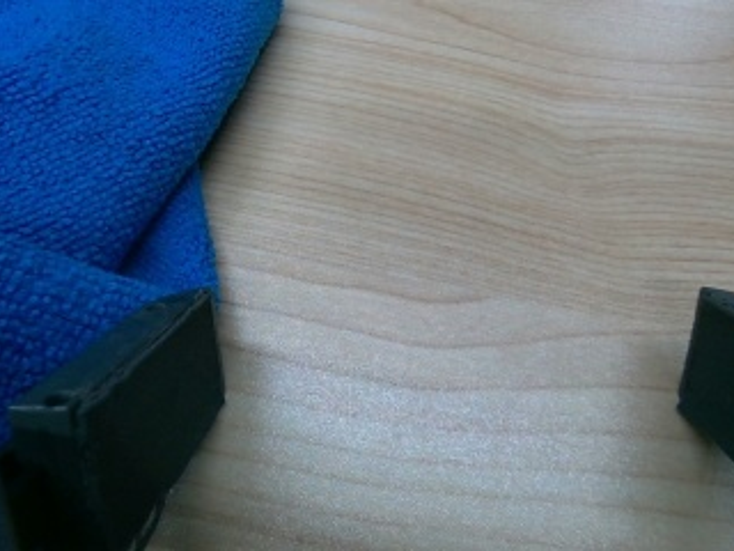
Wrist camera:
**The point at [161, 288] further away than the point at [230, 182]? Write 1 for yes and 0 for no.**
0

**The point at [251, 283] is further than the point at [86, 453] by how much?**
0.055m

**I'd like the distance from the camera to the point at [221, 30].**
0.121m

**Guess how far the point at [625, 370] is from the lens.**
0.097m

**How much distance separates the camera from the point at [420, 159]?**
0.124m

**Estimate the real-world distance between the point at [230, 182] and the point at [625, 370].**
0.099m

